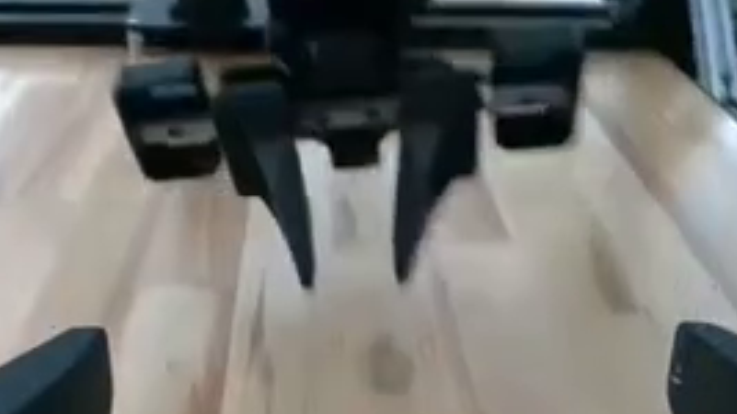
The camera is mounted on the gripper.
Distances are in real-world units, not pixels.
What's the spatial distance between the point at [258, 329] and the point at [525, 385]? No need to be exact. 113 millimetres.
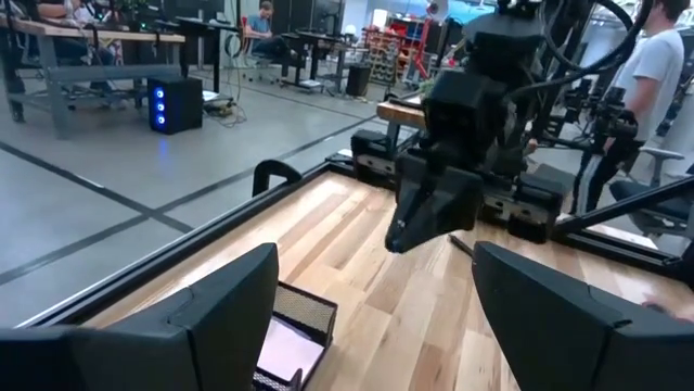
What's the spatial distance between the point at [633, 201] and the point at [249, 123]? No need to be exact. 4003 millimetres.
